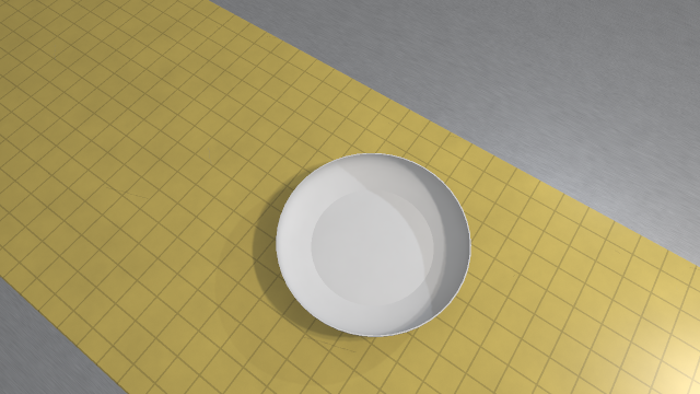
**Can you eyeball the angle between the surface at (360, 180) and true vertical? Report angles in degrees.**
70

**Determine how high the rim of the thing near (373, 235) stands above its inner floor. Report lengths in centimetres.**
3

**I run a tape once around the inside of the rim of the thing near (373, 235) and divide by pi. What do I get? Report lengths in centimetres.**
23

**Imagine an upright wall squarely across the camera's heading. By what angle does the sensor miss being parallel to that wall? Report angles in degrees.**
64

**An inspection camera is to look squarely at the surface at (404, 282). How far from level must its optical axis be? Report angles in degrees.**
90

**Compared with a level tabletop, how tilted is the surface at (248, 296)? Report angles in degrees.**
0

